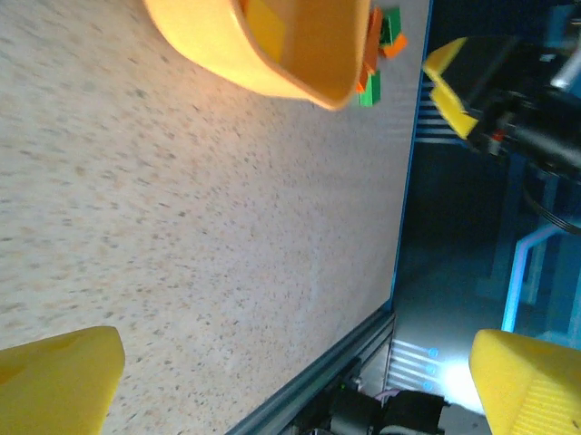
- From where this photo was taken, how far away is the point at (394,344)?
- 760 mm
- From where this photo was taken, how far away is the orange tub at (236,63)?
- 176 mm
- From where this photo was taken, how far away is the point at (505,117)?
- 281 mm
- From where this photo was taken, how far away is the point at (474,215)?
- 671 mm
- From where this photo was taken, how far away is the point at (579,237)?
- 589 mm
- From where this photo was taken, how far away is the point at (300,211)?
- 349 mm
